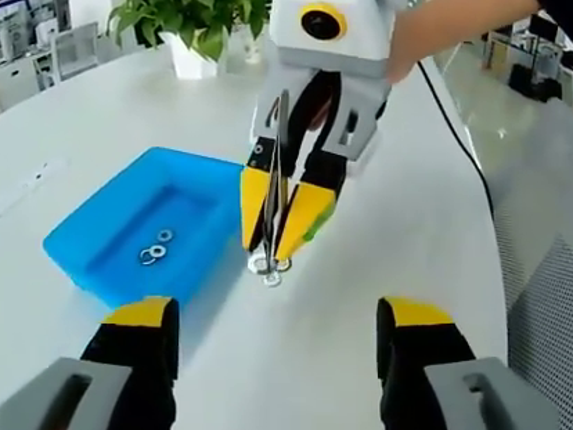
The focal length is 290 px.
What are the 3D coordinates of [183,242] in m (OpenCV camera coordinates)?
(-0.094, 0.027, 0.257)

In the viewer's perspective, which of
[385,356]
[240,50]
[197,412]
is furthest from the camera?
[240,50]

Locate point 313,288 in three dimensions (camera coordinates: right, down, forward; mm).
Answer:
(22, 60, 231)

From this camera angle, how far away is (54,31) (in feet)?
6.314

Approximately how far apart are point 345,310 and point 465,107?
12.188 ft

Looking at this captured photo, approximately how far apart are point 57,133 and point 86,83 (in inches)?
15.17

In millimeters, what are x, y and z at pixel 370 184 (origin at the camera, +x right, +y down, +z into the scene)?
(99, -34, 336)

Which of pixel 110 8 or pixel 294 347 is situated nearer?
pixel 294 347

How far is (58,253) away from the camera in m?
0.176

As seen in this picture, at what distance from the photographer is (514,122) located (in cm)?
269.6

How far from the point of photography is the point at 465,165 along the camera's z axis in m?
0.373

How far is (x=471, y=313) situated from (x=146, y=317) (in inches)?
9.44

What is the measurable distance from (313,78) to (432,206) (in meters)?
0.213

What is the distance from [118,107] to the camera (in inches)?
19.88

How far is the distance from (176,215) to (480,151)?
269.8 cm

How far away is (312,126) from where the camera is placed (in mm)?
215

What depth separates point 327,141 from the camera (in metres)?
0.166

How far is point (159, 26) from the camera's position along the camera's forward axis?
511 millimetres

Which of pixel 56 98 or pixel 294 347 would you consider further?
pixel 56 98

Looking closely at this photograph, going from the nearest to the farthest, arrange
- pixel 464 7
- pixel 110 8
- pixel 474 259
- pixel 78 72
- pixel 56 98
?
pixel 464 7 < pixel 474 259 < pixel 56 98 < pixel 78 72 < pixel 110 8

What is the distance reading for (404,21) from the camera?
7.53 inches

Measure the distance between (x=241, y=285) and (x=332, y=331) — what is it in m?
0.081

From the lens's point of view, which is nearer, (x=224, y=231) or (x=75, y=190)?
(x=224, y=231)
